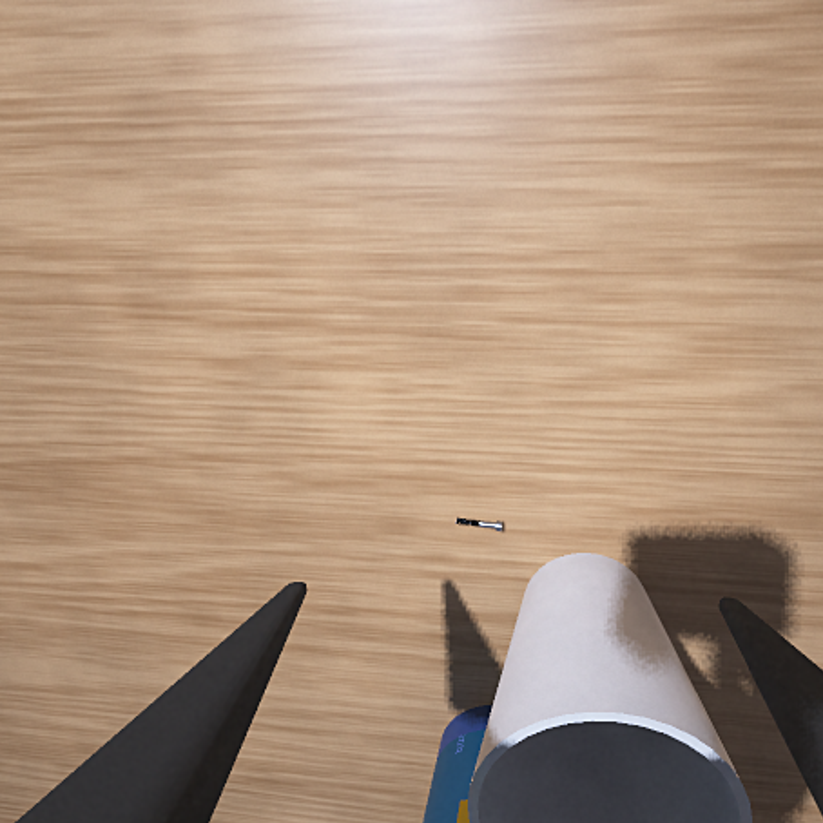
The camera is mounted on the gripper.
Q: Which way and how far, on each of its three axes, should the hand travel to reach the cup in mm?
A: 36 mm right, 99 mm down, 23 mm forward
Q: how far the bolt from gripper fingers
In mm, please.
A: about 92 mm
Q: Give the depth of the surface at (406,735) relative to the camera. In mm, please.
A: about 286 mm
Q: Which way, up or down in its own camera frame, should the end effector shift to point directly at the surface at (406,735)?
A: down
Q: From the wrist camera view, how far is the surface at (116,174) from the fingertips in mm?
A: about 215 mm
Q: Looking at this wrist-camera photo, should the end effector go up or down to be pointed right at the surface at (13,706)?
A: down
Q: You're trying to reach the surface at (406,735). Move left or right?
A: left
